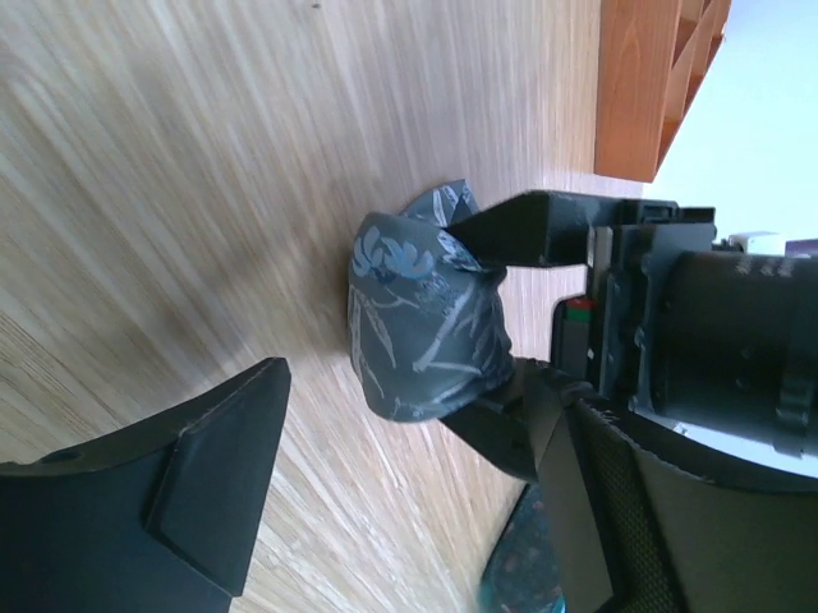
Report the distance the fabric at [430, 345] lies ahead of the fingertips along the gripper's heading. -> Close to 0.3 in.
